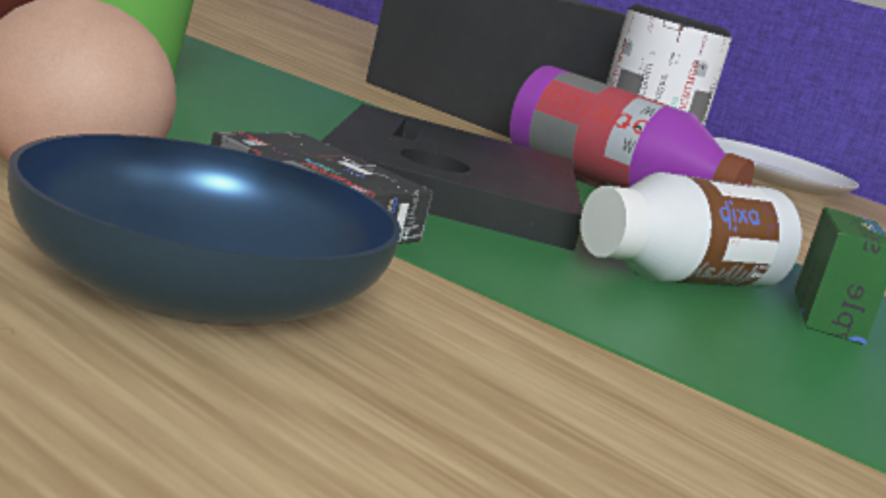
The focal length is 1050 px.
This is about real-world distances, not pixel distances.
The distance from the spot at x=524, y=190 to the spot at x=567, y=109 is 14.9 centimetres.
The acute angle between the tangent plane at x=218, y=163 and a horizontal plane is 82°.
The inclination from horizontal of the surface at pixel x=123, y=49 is 48°.
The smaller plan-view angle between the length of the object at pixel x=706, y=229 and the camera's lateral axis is 28°.
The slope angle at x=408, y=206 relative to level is 90°.
